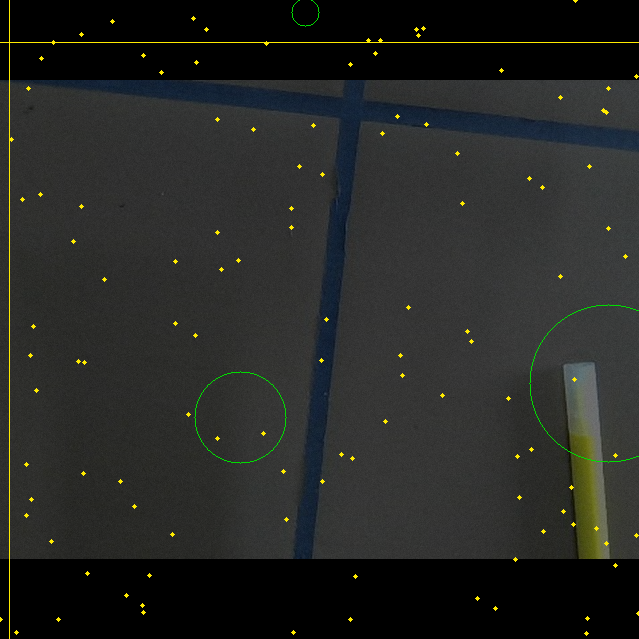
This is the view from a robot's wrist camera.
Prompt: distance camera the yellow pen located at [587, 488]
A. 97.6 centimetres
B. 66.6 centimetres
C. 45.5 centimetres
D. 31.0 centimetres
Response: D

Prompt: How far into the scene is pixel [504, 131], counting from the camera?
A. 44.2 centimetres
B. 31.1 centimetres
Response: B

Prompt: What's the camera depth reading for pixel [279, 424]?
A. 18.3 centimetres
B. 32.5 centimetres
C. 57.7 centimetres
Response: B

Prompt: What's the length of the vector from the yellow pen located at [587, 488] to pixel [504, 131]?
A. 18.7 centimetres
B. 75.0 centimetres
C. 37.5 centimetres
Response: A

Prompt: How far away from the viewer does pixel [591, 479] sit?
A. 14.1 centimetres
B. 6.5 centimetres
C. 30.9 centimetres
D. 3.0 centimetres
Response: C

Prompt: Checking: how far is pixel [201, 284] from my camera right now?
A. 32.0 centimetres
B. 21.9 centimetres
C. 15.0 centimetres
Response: A

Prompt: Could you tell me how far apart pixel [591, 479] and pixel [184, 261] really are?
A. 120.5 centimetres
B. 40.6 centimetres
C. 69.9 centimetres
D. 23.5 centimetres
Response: D

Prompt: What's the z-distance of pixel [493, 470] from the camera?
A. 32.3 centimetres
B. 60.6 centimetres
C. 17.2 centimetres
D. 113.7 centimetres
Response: A

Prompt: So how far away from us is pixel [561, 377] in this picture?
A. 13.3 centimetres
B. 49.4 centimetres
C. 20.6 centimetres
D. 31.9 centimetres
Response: D

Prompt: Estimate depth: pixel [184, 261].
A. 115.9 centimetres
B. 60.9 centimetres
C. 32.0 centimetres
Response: C

